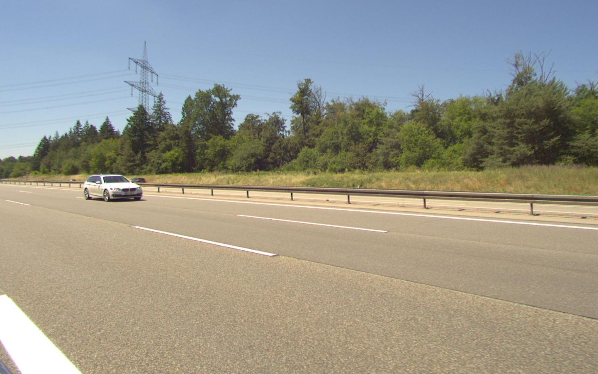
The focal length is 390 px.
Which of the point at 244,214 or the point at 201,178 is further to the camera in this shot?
the point at 201,178

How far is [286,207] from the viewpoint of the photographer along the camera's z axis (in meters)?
17.9

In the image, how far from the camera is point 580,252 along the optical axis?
7.05 meters

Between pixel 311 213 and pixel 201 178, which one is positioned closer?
pixel 311 213

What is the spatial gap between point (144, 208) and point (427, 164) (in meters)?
49.4

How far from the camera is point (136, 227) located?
1135cm

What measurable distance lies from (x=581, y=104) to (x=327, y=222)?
5171 centimetres

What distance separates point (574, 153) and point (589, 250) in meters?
50.7

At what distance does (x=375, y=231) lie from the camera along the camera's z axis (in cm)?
996

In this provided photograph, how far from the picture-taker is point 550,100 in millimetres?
45460

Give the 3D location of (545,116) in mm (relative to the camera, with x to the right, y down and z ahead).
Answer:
(30960, -8563, 48656)

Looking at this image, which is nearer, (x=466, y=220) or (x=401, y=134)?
(x=466, y=220)

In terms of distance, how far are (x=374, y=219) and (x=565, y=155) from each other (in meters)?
44.1

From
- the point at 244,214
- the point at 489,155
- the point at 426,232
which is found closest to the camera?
the point at 426,232

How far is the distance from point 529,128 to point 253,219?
144 ft

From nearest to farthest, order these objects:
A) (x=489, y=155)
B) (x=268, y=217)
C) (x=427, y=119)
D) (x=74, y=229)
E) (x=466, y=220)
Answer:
(x=74, y=229) < (x=466, y=220) < (x=268, y=217) < (x=489, y=155) < (x=427, y=119)

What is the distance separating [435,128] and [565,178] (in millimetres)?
43419

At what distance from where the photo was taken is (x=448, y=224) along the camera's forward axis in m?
11.0

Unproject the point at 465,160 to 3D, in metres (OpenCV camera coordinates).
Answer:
(24.75, -3.90, 57.97)

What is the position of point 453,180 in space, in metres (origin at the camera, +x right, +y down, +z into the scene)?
(15.31, -0.68, 38.81)

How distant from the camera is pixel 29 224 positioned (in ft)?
40.2

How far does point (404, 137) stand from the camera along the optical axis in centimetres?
6152

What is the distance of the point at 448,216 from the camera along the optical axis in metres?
13.3
